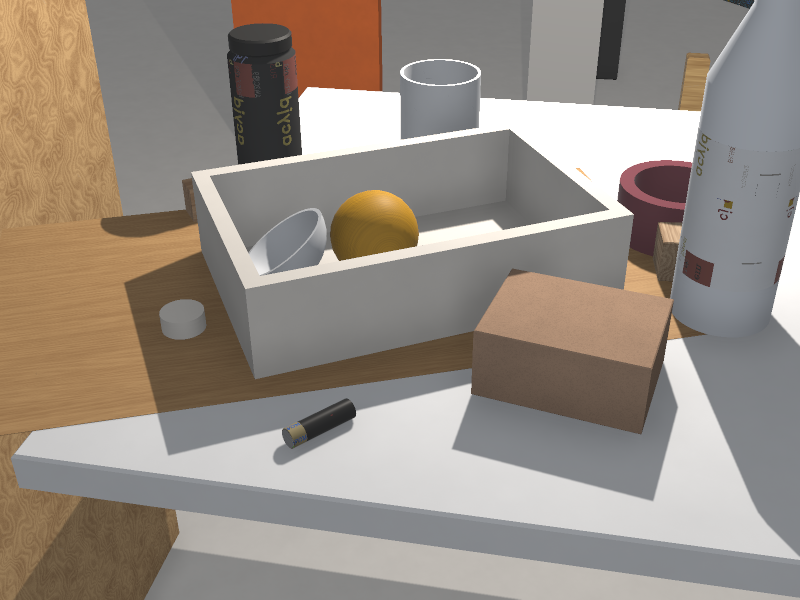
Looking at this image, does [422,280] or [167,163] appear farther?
[167,163]

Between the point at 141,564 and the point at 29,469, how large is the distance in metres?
0.989

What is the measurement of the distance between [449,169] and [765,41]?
32.1cm

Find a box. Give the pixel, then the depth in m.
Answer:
(572, 349), 0.624 m

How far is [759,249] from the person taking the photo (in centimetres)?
68.9

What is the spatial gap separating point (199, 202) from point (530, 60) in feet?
7.635

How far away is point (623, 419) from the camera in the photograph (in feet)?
2.077

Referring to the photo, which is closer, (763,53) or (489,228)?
(763,53)

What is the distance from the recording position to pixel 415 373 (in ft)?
2.275

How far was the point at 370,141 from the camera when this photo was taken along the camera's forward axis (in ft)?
3.452

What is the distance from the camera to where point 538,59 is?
2.951m

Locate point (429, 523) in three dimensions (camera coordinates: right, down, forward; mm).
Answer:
(18, 134, 581)

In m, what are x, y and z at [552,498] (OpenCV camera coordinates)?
(0.092, 0.120, 0.586)

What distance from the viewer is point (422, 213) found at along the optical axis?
0.894m

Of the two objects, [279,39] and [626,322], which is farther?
[279,39]

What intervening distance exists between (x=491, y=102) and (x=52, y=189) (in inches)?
21.21

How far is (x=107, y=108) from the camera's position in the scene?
3.431 meters

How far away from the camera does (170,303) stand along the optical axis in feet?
2.450

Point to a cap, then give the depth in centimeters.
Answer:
[182,319], 72.8 centimeters
